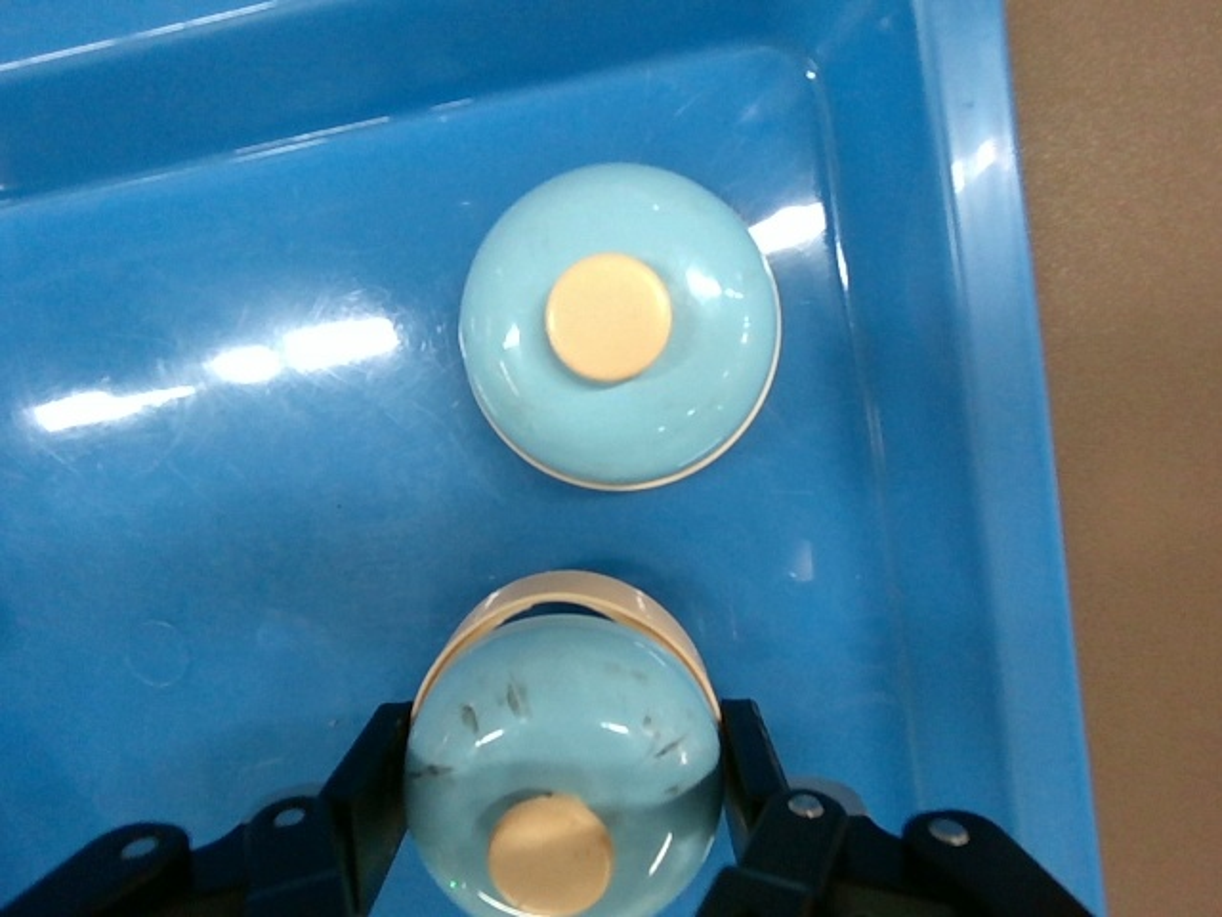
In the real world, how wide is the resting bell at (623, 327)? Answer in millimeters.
around 57 millimeters
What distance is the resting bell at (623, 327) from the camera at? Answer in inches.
around 4.5 inches
